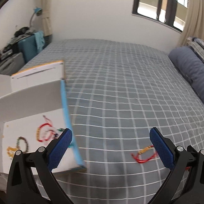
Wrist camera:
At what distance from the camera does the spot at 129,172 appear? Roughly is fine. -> Roughly 199 mm
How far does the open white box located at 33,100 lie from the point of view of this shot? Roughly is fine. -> Roughly 260 mm
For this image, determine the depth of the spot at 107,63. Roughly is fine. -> Roughly 652 mm
